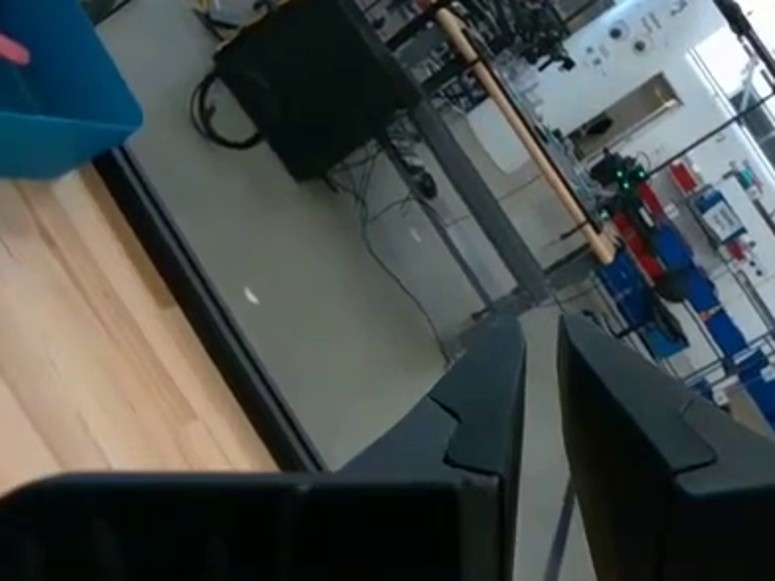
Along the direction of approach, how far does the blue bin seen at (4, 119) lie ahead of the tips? 22.7 cm
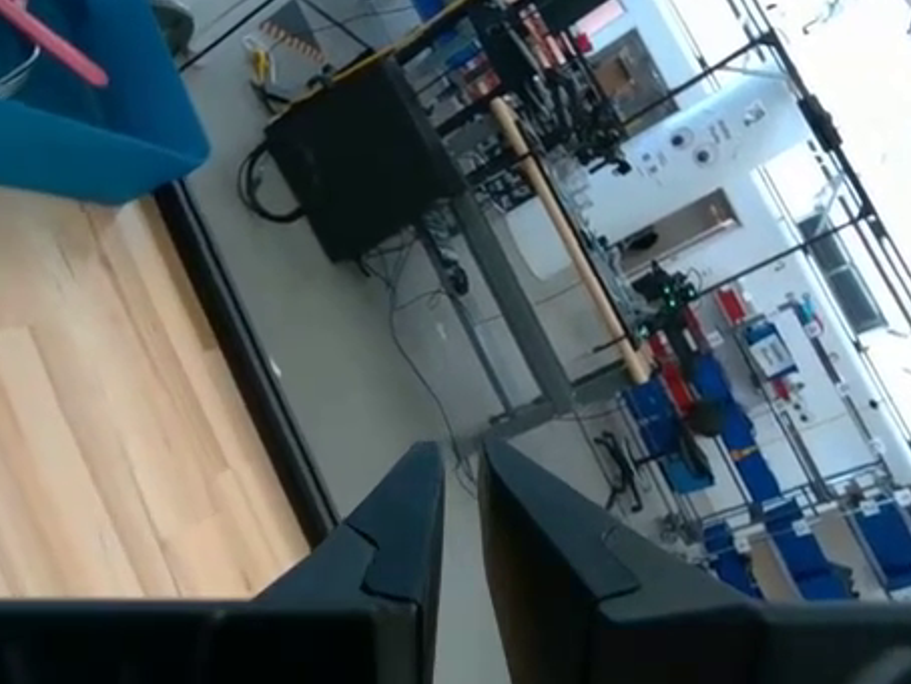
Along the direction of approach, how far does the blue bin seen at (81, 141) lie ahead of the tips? 25.2 cm
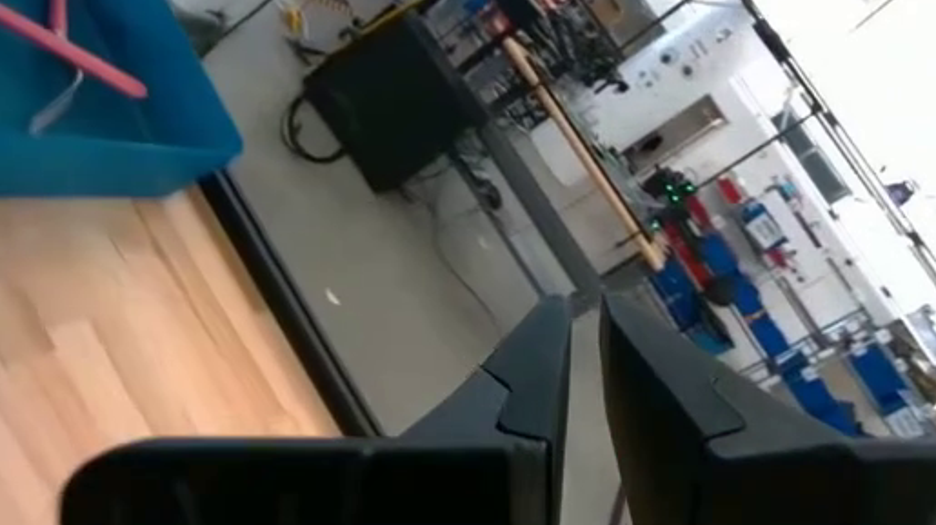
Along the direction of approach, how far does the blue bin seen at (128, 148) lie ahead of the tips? 24.1 cm
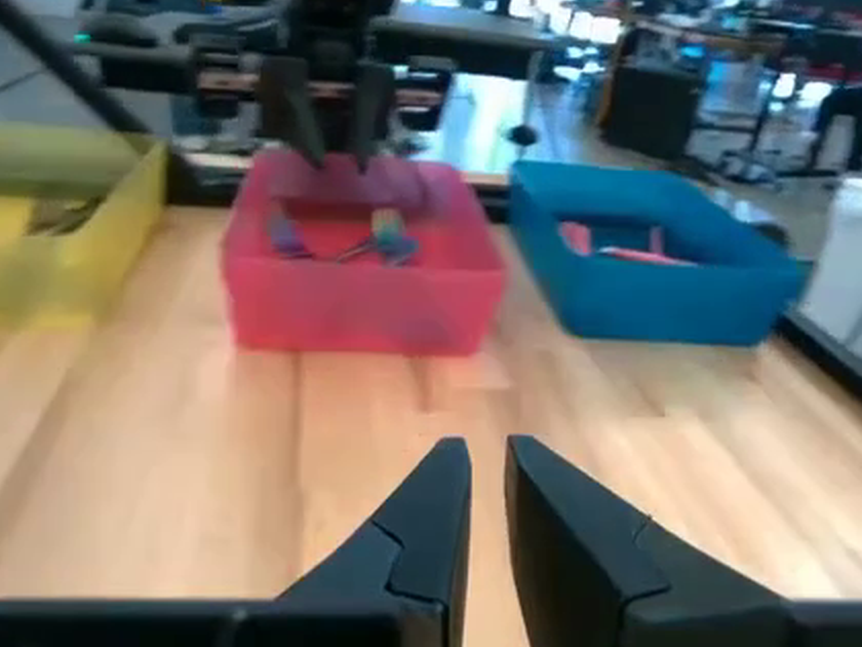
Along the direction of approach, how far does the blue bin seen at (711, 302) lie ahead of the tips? 37.8 cm
